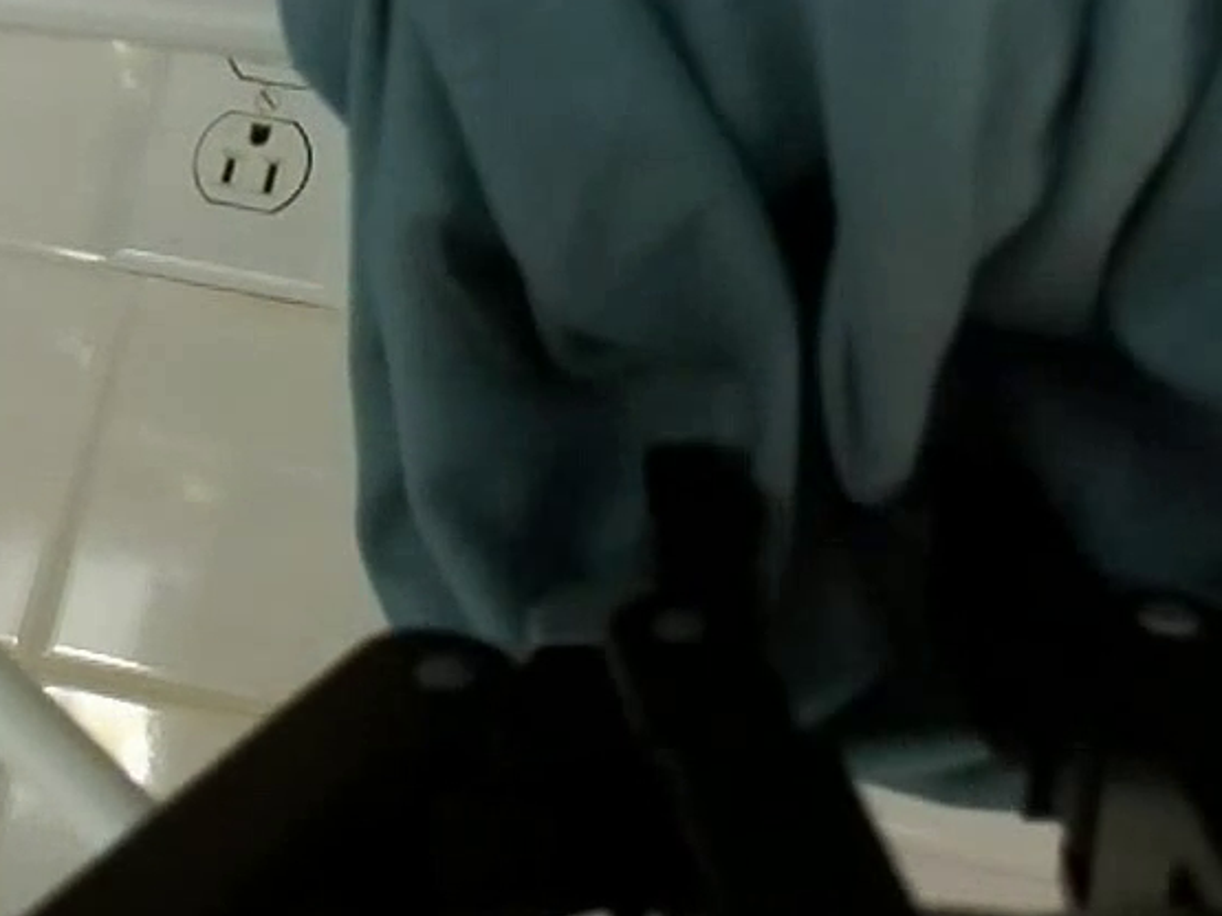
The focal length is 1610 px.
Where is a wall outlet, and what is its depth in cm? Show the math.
Pixel: (256, 142)
Endpoints: (197, 152), (310, 171)
Span in pixels = sqrt((310 - 197)^2 + (171 - 152)^2) = 115 px
Real span ≈ 3.4 cm
Distance = focal length * real span / span in pixels = 1610 * 3.4 / 115 = 47.6 cm
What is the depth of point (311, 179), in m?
0.47
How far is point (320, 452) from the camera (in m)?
0.45
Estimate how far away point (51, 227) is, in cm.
46.6
